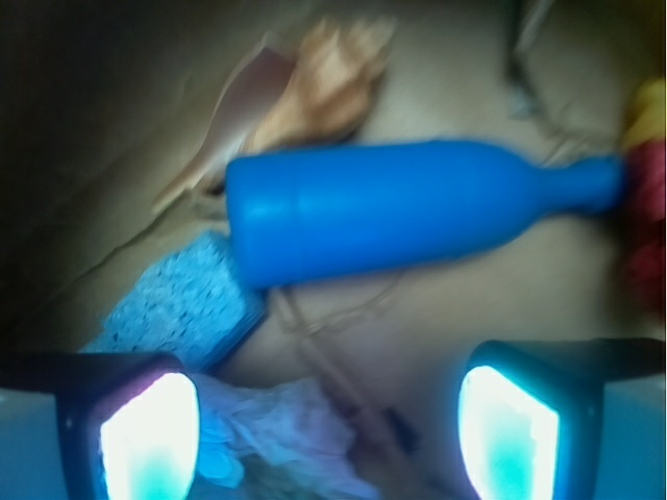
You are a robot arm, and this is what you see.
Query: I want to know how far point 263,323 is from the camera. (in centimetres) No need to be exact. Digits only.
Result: 10
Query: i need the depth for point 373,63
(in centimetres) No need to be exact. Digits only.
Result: 9
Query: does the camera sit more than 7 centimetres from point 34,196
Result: Yes.
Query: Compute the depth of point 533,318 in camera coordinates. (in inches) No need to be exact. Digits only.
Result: 4
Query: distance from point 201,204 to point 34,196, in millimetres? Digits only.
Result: 46
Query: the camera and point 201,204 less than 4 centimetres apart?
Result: No.
